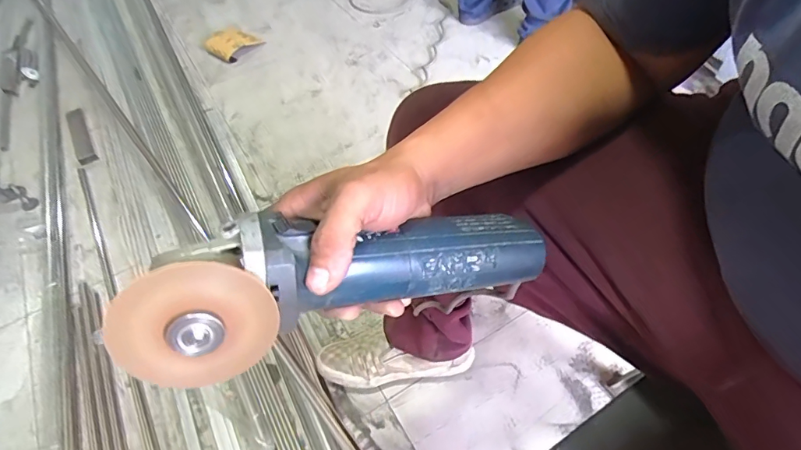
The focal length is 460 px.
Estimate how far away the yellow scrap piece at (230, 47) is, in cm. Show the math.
Opposite edges: (203, 46), (264, 42)
Actual size ≈ 22.3 cm
Apparent size = √((264 − 203)² + (46 − 42)²) = 61 px
Depth = focal length × actual size ÷ apparent size = 460 × 22.3 ÷ 61 = 168.2 cm
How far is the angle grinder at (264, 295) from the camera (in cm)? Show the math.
Opposite edges: (109, 354), (522, 219)
Actual size ≈ 30.1 cm
Apparent size = √((522 − 109)² + (354 − 219)²) = 435 px
Depth = focal length × actual size ÷ apparent size = 460 × 30.1 ÷ 435 = 31.8 cm
